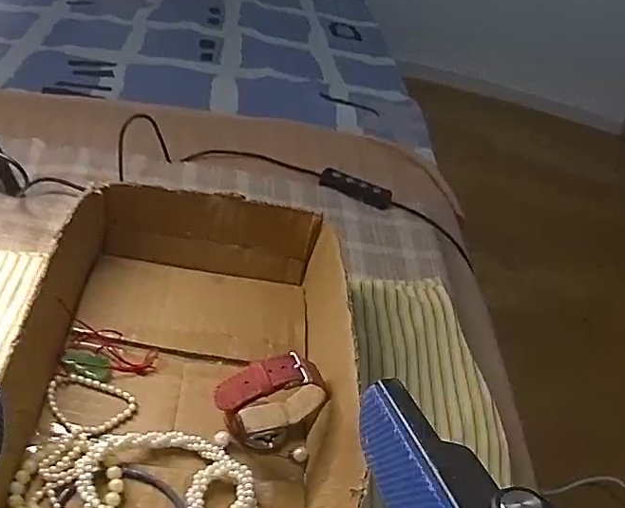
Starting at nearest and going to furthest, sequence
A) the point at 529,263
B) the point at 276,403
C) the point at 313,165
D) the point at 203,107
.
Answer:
the point at 276,403
the point at 313,165
the point at 203,107
the point at 529,263

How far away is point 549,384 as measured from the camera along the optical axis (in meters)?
0.91

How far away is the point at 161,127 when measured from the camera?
1.873 ft

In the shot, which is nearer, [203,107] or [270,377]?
[270,377]

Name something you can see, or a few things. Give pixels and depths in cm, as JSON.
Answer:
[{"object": "cardboard box", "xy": [214, 220], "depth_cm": 40.1}]

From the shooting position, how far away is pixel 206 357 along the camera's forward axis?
360mm

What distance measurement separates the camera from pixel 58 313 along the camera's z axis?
0.33 meters

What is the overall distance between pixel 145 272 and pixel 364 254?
182 millimetres

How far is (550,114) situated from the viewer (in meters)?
1.84

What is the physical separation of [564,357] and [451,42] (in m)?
1.09

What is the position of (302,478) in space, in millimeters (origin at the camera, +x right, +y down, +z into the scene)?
(-2, 125, 314)

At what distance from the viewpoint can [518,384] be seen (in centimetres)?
90.1

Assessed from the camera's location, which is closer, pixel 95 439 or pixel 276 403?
pixel 95 439

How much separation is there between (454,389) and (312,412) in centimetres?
11.4

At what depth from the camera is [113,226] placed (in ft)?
1.30

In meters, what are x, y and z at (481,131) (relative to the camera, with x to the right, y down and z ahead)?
(0.486, -0.333, 1.586)

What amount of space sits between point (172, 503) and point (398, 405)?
212 mm

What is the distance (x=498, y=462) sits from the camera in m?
0.35
